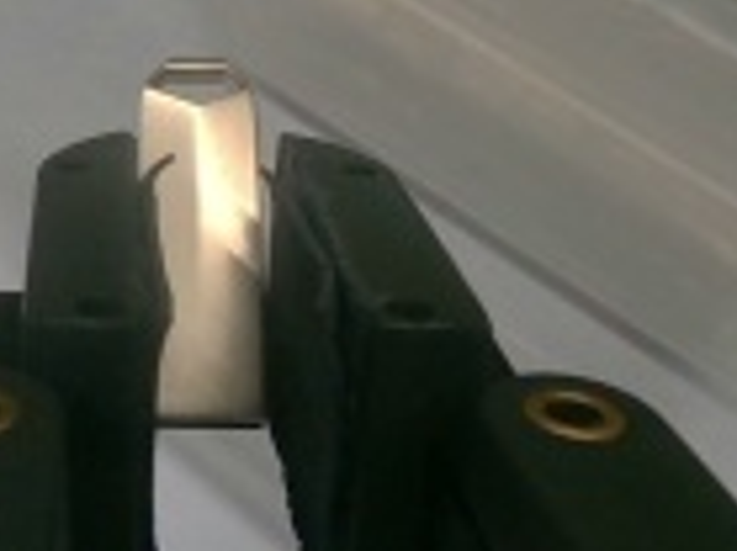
1. Of the two, point [129, 119] and point [373, 251], which one is farther back?
point [129, 119]
2. Of the two, point [357, 235] and point [516, 34], which one is farther back?
point [516, 34]
3. What's the distance from my viewpoint to point [564, 511]? I need it in centimetres. Number only.
6.7
4. Please tell me the depth of point [421, 516] as seen from the camera. I need it in centimetres. Number only.
8.2
